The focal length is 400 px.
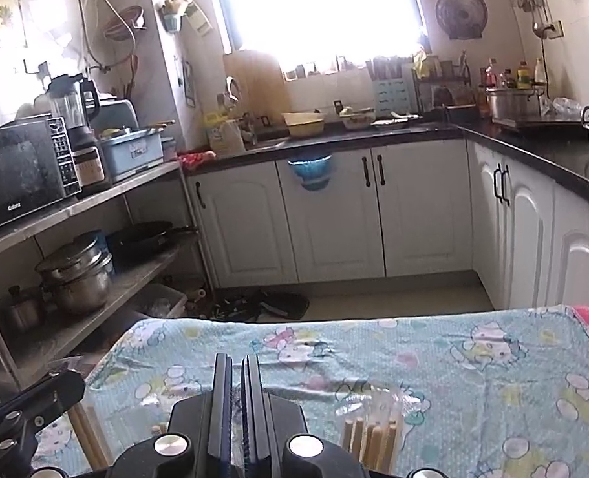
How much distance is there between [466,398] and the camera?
40.1 centimetres

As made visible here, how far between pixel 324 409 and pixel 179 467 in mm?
397

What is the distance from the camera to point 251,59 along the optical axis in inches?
82.50

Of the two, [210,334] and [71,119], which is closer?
[210,334]

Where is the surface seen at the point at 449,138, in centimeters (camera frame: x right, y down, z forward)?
(65.1, -41.9, 152.7)

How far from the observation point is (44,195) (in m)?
0.977

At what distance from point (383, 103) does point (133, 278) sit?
152.1 cm

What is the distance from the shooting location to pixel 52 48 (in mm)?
1404

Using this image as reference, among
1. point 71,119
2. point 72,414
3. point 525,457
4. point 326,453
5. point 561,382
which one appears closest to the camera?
point 326,453

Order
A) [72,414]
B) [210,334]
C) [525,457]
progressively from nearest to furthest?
[72,414]
[525,457]
[210,334]

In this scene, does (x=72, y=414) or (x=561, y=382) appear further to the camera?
(x=561, y=382)

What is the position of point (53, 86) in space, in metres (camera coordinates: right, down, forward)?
(-0.806, -0.552, 1.115)

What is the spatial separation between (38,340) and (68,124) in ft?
2.358

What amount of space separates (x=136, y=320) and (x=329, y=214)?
0.918m

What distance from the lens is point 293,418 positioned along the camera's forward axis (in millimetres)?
91

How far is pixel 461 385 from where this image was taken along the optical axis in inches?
16.63

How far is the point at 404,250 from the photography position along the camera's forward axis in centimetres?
172.8

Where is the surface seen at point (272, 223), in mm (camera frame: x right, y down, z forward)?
(-98, -69, 1792)

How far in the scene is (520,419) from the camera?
347 mm

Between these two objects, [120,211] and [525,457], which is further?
[120,211]

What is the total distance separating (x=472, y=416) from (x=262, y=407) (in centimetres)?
37.8

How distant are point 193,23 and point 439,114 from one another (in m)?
1.450

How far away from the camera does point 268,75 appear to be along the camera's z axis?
210.4 cm
